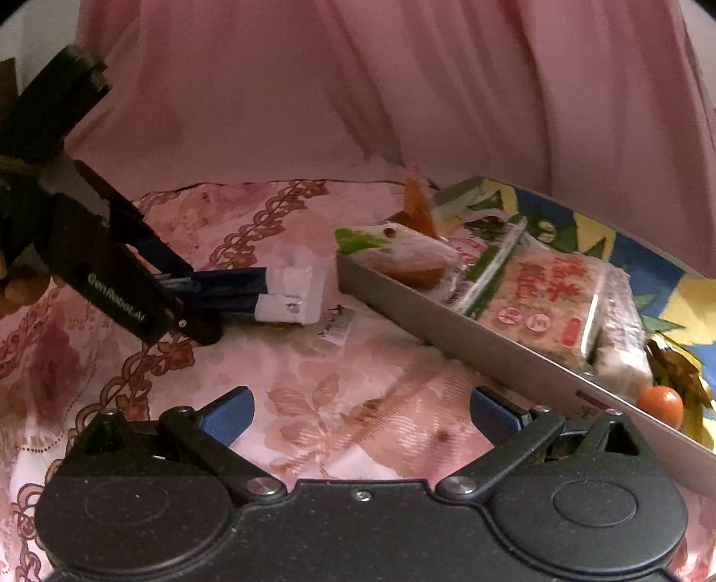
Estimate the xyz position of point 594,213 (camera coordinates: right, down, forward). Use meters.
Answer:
(0.333, -0.137, 0.381)

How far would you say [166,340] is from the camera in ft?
0.668

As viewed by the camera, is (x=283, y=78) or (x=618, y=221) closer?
(x=618, y=221)

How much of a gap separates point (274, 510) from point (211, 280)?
0.191 meters

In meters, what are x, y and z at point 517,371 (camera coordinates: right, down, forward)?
(0.085, 0.034, 0.167)

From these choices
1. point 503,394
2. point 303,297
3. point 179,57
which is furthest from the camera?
point 179,57

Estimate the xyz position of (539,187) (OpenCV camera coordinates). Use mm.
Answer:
(257, -175, 412)

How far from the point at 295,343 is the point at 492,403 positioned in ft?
0.428

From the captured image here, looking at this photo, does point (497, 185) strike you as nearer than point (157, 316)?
No

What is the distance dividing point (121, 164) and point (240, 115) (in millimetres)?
207

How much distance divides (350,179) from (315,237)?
0.465ft

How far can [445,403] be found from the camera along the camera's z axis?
0.173m

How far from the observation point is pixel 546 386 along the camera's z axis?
0.156 metres

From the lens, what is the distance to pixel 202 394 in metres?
0.175

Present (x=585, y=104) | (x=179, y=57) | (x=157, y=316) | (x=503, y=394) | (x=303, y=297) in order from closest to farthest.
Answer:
(x=157, y=316)
(x=503, y=394)
(x=303, y=297)
(x=585, y=104)
(x=179, y=57)

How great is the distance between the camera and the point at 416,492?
5.6 centimetres

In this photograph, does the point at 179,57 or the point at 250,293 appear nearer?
the point at 250,293

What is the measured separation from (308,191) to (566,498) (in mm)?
367

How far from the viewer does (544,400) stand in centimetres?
16.3

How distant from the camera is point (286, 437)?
0.158 meters

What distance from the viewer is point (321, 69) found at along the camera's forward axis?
40.4 centimetres

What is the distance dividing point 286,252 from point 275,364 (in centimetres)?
10.9

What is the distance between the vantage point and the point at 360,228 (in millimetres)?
210
